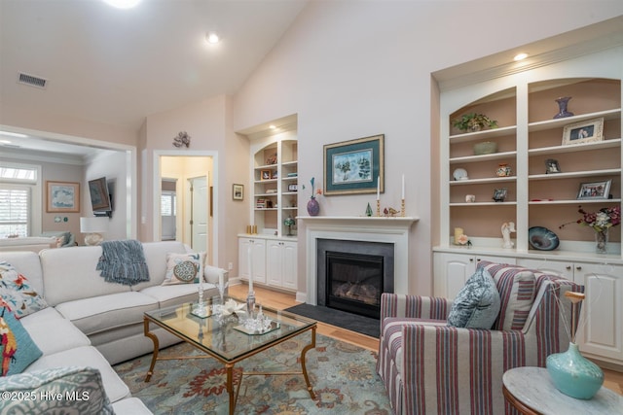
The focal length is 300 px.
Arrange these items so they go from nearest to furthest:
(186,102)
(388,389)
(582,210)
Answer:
(388,389) < (582,210) < (186,102)

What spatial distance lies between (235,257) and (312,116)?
2623 mm

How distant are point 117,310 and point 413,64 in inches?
141

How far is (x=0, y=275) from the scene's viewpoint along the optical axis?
2.04 meters

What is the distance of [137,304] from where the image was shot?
239 cm

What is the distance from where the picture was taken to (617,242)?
254cm

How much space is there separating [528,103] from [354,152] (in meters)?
1.77

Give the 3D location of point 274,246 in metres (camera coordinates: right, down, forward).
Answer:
(-0.57, 0.60, 4.53)

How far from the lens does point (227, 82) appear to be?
4.71 meters

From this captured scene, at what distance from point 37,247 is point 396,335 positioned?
174 inches

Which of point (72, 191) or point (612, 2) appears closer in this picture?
point (612, 2)

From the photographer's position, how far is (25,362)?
1.32 meters

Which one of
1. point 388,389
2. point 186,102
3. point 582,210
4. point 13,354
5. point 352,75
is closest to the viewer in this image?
point 13,354

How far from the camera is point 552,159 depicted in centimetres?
281

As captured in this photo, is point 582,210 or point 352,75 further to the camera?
point 352,75

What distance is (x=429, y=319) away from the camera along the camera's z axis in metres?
2.08

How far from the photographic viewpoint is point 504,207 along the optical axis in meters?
3.09

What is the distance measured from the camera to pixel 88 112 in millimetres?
4430

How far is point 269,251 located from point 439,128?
2.91 meters

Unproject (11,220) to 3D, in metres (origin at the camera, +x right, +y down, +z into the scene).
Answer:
(-6.76, 0.28, 6.65)

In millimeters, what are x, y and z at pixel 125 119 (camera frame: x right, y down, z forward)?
(-3025, -1437, 4793)

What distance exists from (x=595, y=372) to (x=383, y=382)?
1249 mm

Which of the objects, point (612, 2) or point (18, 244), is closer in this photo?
point (612, 2)
